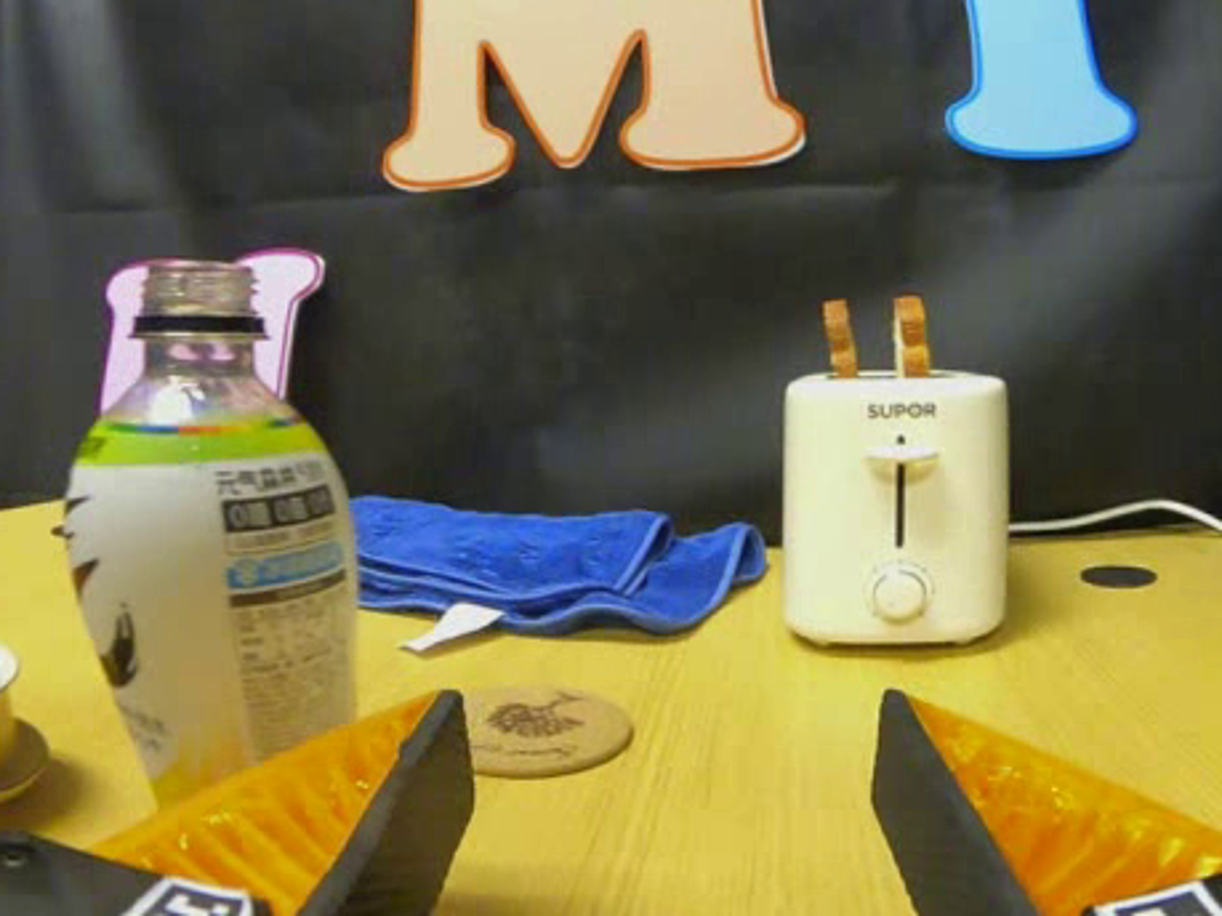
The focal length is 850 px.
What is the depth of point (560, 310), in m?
0.792
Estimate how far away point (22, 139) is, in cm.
85.9
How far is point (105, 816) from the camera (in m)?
0.214
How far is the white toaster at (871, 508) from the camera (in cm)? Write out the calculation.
Actual span ≈ 12.8 cm
Opposite edges: (784, 508), (1007, 508)
Span in the image = 1007 - 784 = 223 px
Distance from the camera = focal length * actual span / span in the image = 850 * 12.8 / 223 = 48.8 cm
